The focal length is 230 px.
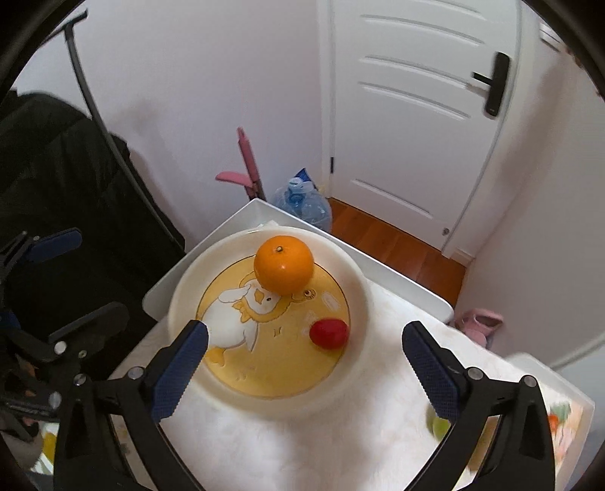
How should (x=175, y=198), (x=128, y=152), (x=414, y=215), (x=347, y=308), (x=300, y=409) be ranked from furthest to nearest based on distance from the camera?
(x=414, y=215) > (x=175, y=198) > (x=128, y=152) > (x=347, y=308) > (x=300, y=409)

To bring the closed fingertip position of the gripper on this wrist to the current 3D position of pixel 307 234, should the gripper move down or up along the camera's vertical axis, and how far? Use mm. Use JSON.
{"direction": "up", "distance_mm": 62}

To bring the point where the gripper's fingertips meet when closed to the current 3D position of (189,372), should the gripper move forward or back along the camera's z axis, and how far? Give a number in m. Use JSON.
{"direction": "back", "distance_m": 0.047}

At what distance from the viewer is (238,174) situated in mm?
455

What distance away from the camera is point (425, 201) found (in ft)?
3.341

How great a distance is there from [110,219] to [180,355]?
0.439 metres

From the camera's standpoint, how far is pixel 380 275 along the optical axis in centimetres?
23.2

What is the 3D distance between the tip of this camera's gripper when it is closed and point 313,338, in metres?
0.080

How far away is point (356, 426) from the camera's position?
164 millimetres

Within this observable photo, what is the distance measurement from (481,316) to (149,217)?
0.849 metres

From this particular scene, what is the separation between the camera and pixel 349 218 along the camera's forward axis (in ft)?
4.364

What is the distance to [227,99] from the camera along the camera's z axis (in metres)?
0.588

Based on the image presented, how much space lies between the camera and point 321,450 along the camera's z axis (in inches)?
6.00

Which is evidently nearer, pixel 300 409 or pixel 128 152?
pixel 300 409

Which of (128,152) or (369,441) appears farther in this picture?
(128,152)

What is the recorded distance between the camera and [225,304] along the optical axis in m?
0.237

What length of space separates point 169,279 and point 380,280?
0.758ft

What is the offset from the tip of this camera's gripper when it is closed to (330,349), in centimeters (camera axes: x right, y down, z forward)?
(2.4, 4.9, 7.2)

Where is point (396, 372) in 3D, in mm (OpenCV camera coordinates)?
(90, 111, 191)

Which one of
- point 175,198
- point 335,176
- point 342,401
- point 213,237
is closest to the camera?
point 342,401

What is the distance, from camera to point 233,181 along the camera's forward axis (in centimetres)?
45.4

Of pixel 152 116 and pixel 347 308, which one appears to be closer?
pixel 347 308

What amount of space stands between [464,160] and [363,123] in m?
0.493

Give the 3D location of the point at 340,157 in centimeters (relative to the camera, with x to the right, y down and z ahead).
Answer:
(20.2, -54.6, 116.9)

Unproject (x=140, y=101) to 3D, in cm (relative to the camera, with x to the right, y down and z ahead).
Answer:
(-41.0, -39.4, 37.4)

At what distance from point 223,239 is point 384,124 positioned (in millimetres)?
964

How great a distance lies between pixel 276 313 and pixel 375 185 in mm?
1116
